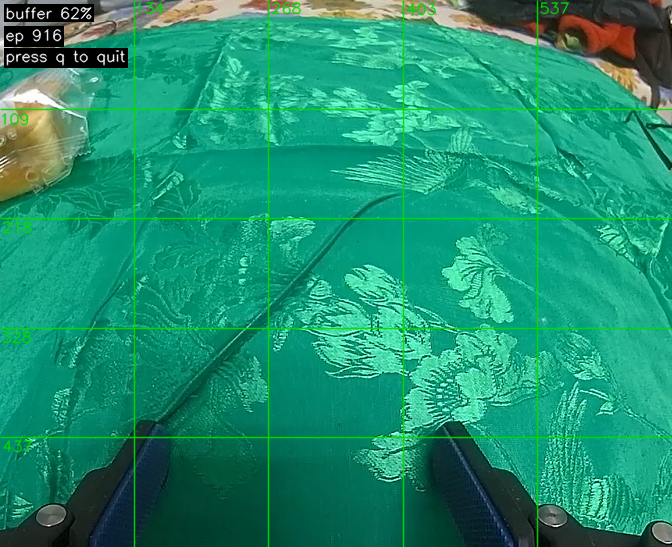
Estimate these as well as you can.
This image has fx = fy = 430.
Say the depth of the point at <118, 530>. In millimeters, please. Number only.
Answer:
67
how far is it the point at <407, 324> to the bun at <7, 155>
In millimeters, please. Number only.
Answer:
211
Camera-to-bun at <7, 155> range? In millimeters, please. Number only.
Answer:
170
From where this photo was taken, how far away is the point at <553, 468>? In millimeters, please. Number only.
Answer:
112
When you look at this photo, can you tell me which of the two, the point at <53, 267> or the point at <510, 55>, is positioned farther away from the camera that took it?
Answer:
point at <510, 55>
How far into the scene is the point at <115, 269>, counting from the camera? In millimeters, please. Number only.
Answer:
157
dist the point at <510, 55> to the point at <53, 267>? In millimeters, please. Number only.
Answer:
474
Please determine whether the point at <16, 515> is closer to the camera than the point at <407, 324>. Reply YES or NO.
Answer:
YES
